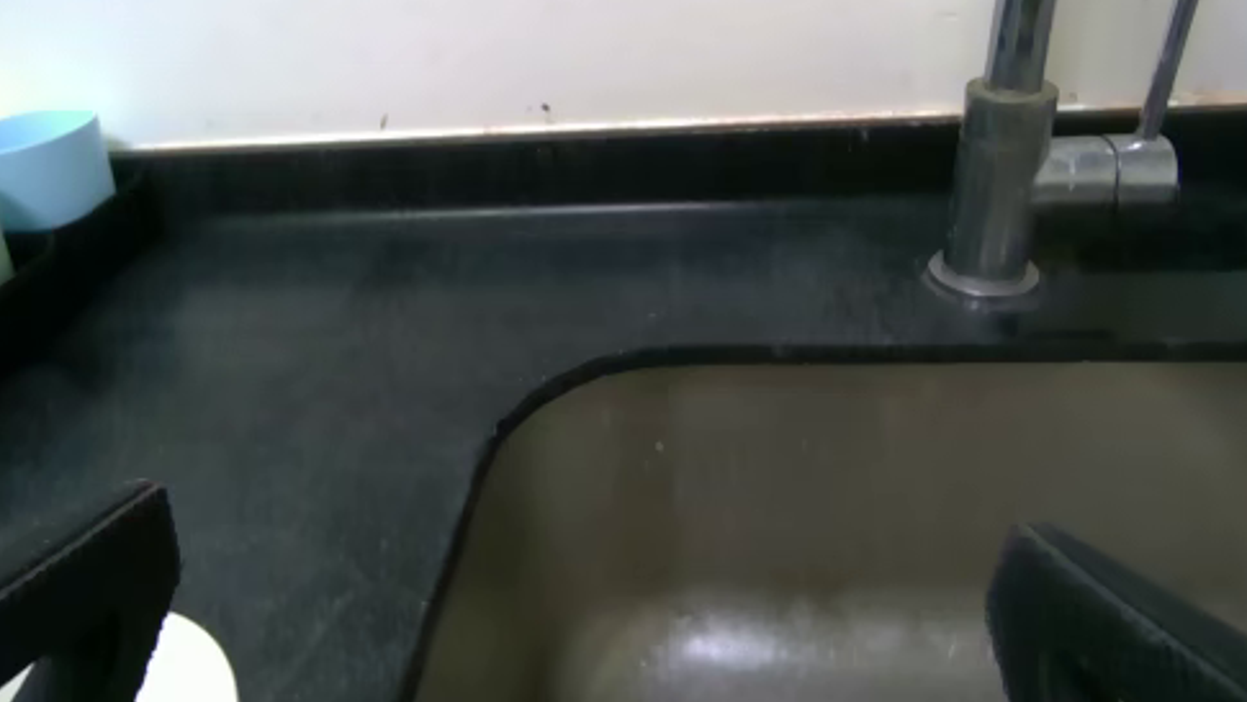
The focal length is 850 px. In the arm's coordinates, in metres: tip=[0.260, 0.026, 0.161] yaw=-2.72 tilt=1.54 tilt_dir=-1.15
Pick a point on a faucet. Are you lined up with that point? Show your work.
Faucet: pixel (1016, 68)
Spot straight below the gripper: below the picture
Gap right in the picture: about 0.176 m
Gap up in the picture: about 0.287 m
Picture right, in the arm's axes = (cos(yaw), sin(yaw)) = (cos(-2.72), sin(-2.72)) = (-0.912, -0.409)
Picture up, in the arm's axes = (-sin(yaw), cos(yaw)) = (0.409, -0.912)
Move = gap right * picture right + gap up * picture up = 0.176 * (-0.912, -0.409) + 0.287 * (0.409, -0.912) = (-0.043, -0.334) m
Target = tip + move = (0.260, 0.026) + (-0.043, -0.334) = (0.217, -0.308) m
Distance to move = sqrt((-0.043)^2 + (-0.334)^2) = 0.337 m
Lined up (within 0.02 m)? 0.337 >= 0.02, so no
